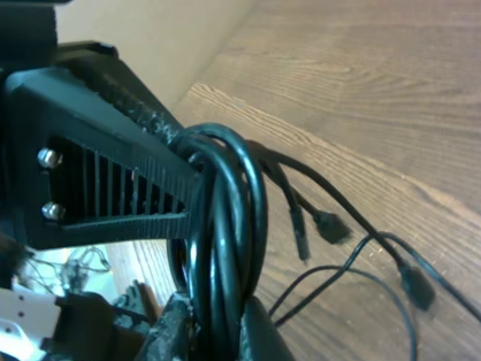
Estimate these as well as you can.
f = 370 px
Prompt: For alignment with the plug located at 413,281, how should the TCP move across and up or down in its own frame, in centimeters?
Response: 17.1cm to the right, 16.0cm down

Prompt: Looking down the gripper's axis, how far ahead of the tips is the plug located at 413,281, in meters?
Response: about 0.204m

